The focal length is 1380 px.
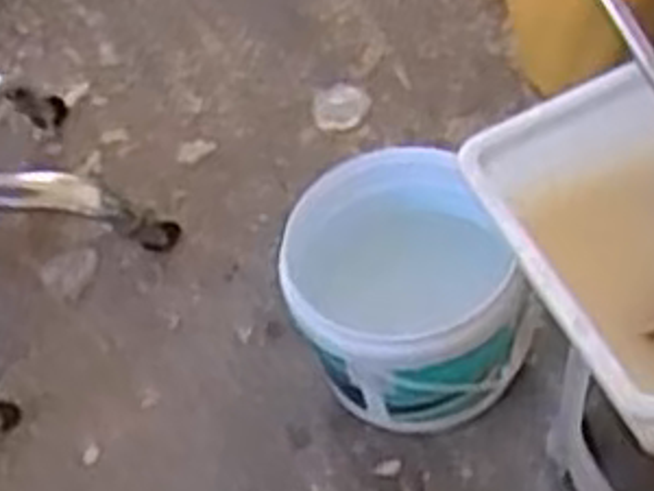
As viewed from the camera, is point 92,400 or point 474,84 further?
point 474,84

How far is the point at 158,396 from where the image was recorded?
1.449 metres

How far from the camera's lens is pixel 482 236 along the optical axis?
1288 millimetres

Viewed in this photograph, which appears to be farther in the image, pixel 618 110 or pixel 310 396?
pixel 310 396

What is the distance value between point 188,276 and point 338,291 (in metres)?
0.296

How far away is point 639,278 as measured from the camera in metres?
1.011

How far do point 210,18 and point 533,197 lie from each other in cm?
85.0

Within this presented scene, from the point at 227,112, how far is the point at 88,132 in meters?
0.173

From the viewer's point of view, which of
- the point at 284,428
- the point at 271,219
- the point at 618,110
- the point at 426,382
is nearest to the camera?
the point at 618,110

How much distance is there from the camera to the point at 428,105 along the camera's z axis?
1.574 m

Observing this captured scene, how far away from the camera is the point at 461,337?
1216 millimetres

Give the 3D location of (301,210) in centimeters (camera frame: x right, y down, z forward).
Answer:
(-2.3, -3.3, 132.3)

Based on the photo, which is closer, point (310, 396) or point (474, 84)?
point (310, 396)

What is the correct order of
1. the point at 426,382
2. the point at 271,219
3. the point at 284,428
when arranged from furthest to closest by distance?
the point at 271,219, the point at 284,428, the point at 426,382

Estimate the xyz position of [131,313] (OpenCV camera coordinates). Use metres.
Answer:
(-0.208, 0.072, 1.510)

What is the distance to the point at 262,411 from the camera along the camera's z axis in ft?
4.643

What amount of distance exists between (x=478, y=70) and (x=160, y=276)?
17.15 inches

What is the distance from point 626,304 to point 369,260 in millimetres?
335

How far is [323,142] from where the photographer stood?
159.5 cm

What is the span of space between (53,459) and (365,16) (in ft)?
2.118

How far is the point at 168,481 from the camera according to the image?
54.53 inches

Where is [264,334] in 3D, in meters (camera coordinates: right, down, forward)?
(-0.064, 0.093, 1.464)

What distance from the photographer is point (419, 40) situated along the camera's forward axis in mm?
1640
